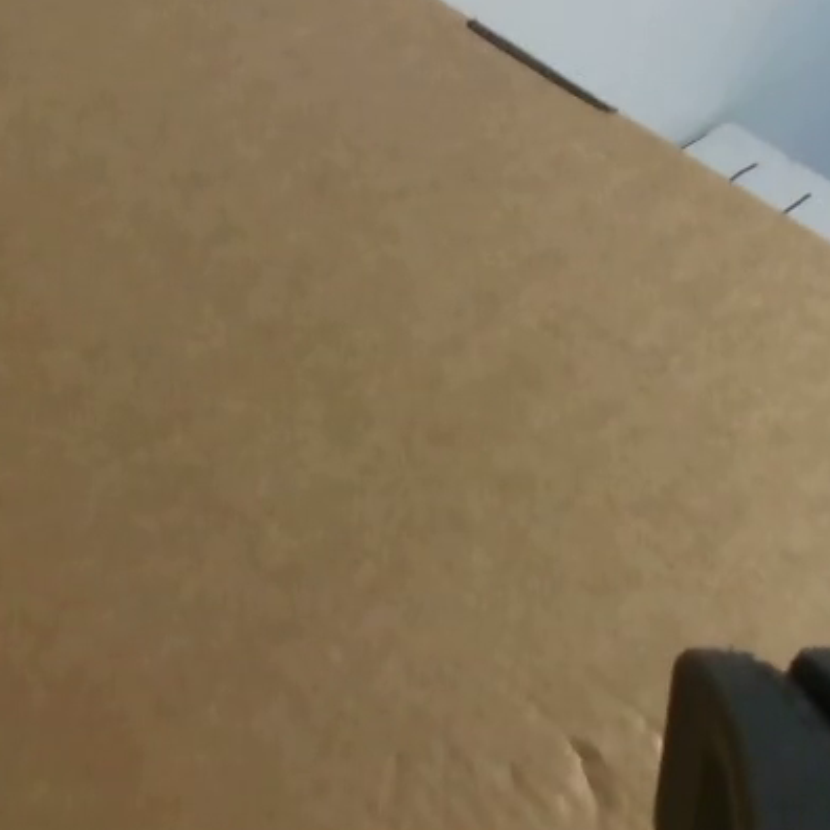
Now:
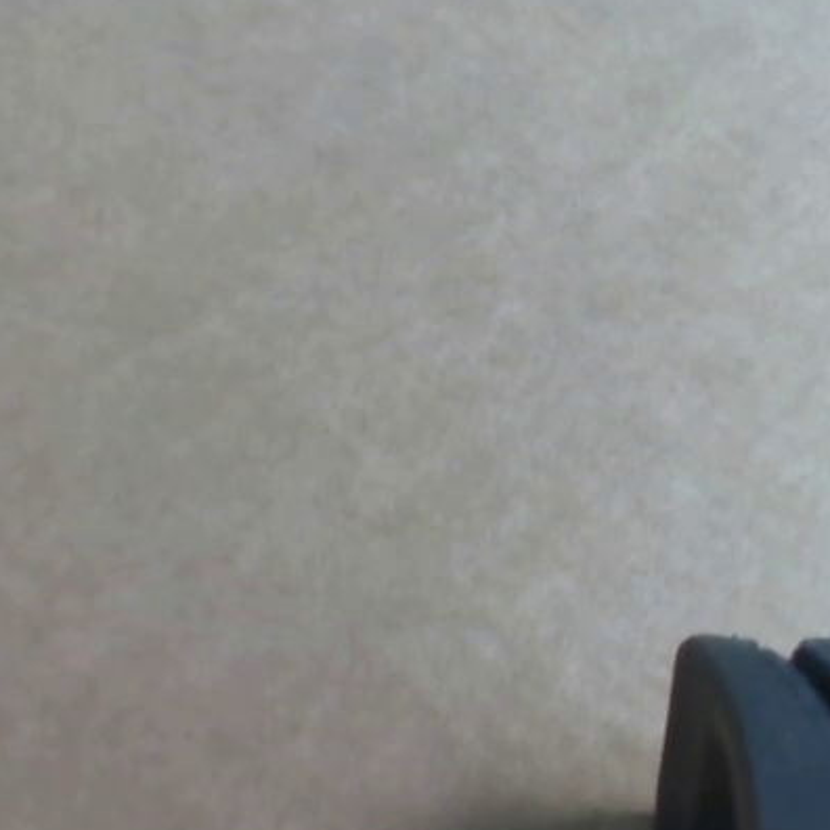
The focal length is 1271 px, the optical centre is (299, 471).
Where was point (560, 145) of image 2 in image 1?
[432, 330]
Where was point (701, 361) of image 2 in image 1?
[503, 466]
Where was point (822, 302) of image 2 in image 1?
[586, 434]
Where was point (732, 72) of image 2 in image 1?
[552, 285]
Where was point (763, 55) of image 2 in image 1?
[574, 275]
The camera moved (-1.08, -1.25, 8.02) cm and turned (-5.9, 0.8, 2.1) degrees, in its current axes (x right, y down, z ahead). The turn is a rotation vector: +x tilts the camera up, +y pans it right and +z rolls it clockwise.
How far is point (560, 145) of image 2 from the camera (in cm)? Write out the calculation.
Same point in image 1: (432, 330)
Lens distortion: small
Without the rotation = (432, 330) rotated by (5.9, -0.8, -2.1) degrees = (408, 191)
Shift in x = 408 - 560 = -152 px
Pixels from centre = 408 - 299 = 109 px
Depth = (focal length * move right - pixels from centre * move ahead) / shift = (1271 * (-1.08) - 109 * 8.02) / (-152) = (-1372.68 - 874.18) / (-152) = -2246.86 / (-152) = 14.8 cm
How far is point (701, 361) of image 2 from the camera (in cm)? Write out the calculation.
Same point in image 1: (503, 466)
Lens distortion: small
Without the rotation = (503, 466) rotated by (5.9, -0.8, -2.1) degrees = (483, 328)
Shift in x = 483 - 701 = -218 px
Pixels from centre = 483 - 299 = 184 px
Depth = (focal length * move right - pixels from centre * move ahead) / shift = (1271 * (-1.08) - 184 * 8.02) / (-218) = (-1372.68 - 1475.68) / (-218) = -2848.36 / (-218) = 13.1 cm
